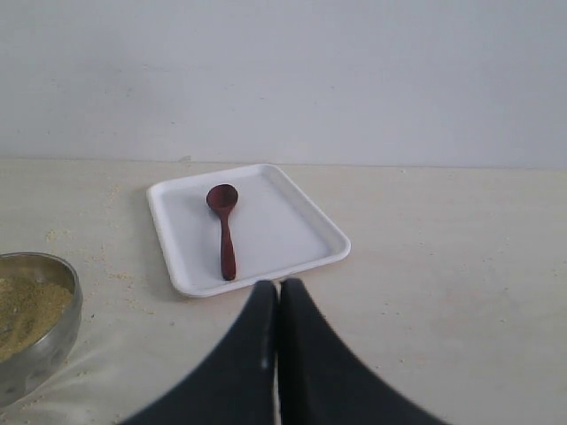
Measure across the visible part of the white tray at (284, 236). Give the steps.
Actual size ≈ 19.5 cm
Edge pixels: (161, 245), (314, 204)
Size in pixels = √((314 - 161)² + (245 - 204)²) = 158 px
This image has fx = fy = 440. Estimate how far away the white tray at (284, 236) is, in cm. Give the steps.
Distance from the camera = focal length × actual size / size in pixels = 440 × 19.5 / 158 = 54.3 cm
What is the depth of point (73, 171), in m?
0.684
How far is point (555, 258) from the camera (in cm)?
47.5
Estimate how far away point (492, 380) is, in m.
0.340
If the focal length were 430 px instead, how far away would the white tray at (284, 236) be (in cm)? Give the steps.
Distance from the camera = focal length × actual size / size in pixels = 430 × 19.5 / 158 = 53.1 cm
